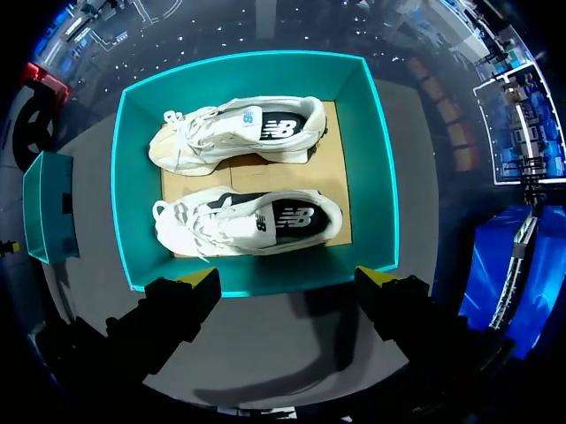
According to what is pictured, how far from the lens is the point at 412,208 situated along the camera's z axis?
0.36 metres

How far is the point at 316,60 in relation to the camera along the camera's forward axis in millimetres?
206

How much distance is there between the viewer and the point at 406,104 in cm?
36.3

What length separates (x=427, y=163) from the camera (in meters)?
0.37

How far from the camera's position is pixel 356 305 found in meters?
0.35

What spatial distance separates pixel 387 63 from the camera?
1.174 ft

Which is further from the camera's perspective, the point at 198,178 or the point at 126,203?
the point at 198,178

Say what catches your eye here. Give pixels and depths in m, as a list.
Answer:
- shoebox [363, 159]: 0.268 m

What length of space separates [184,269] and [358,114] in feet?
1.20

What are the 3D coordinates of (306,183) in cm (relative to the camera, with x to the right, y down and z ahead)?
(3.4, -3.5, 32.9)

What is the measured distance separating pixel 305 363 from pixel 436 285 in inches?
16.92

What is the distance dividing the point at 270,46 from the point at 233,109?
0.26 metres

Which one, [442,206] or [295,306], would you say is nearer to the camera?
[295,306]

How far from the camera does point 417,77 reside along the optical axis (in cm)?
37.1

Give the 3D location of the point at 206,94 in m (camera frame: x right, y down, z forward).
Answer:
(-0.131, -0.178, 0.248)

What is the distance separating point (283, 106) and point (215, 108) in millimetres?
99

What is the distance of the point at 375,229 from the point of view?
0.830ft

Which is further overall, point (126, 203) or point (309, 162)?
point (309, 162)
